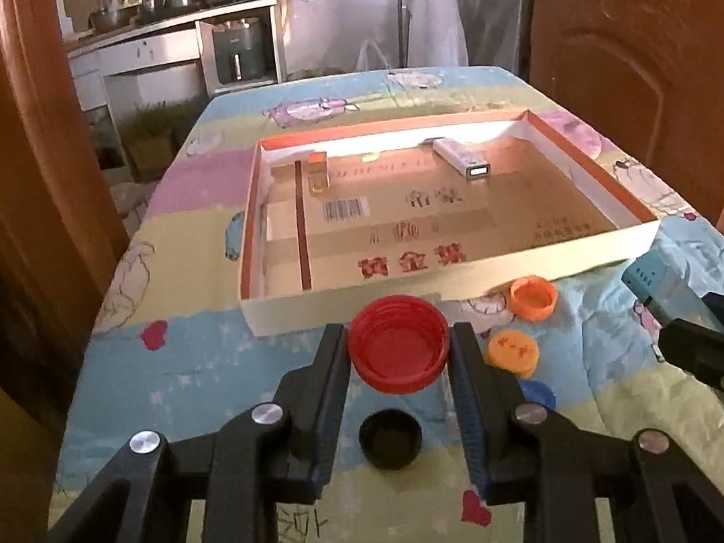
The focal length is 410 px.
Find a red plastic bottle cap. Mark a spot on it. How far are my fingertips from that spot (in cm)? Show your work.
Where the fingertips would meet: pixel (400, 335), depth ≈ 13.1 cm
Red plastic bottle cap: pixel (399, 336), depth ≈ 11.7 cm
Forward = object depth - fingertip depth = 11.7 - 13.1 = -1.4 cm
Right of the fingertips ≈ 0.0 cm
Down from the fingertips ≈ -0.3 cm
Straight-line distance = sqrt(forward^2 + right^2 + down^2) = sqrt((-1.4)^2 + 0.0^2 + (-0.3)^2) = 1.4 cm
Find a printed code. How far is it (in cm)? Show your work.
Location: (343, 209)
Edges: (323, 212), (368, 206)
Apparent span = sqrt((368 - 323)^2 + (212 - 206)^2) = 45 px
Physical span ≈ 3.7 cm
Distance = focal length * physical span / apparent span = 410 * 3.7 / 45 = 33.7 cm
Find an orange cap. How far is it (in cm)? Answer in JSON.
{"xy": [533, 297], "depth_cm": 25.2}
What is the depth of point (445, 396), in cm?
20.6
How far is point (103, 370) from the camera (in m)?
0.203
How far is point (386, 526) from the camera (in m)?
0.149
